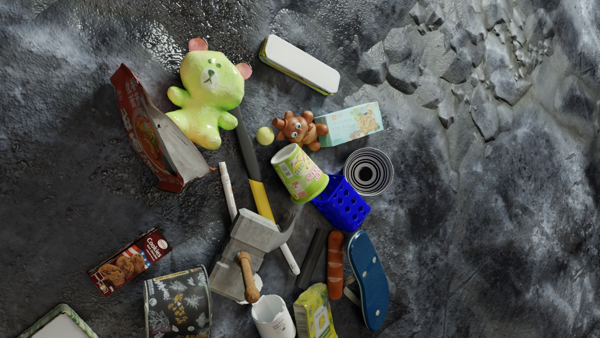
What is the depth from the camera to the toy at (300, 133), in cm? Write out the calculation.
Opposite edges: (274, 118), (326, 134)
Real size across the line of sight: about 12.1 cm
Apparent size = sqrt((326 - 274)^2 + (134 - 118)^2) = 54 px
Focal length: about 430 px
Distance = focal length * real size / apparent size = 430 * 12.1 / 54 = 96.4 cm
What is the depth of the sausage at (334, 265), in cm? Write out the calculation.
Opposite edges: (335, 230), (334, 300)
Real size across the line of sight: about 16.8 cm
Apparent size = sqrt((335 - 334)^2 + (300 - 230)^2) = 70 px
Distance = focal length * real size / apparent size = 430 * 16.8 / 70 = 103.2 cm
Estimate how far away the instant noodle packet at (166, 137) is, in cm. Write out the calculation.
Opposite edges: (110, 77), (196, 178)
Real size across the line of sight: about 23.2 cm
Apparent size = sqrt((196 - 110)^2 + (178 - 77)^2) = 133 px
Distance = focal length * real size / apparent size = 430 * 23.2 / 133 = 75.0 cm
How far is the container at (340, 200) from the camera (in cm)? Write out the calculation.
Opposite edges: (328, 174), (367, 215)
Real size across the line of sight: about 13.3 cm
Apparent size = sqrt((367 - 328)^2 + (215 - 174)^2) = 57 px
Distance = focal length * real size / apparent size = 430 * 13.3 / 57 = 100.3 cm
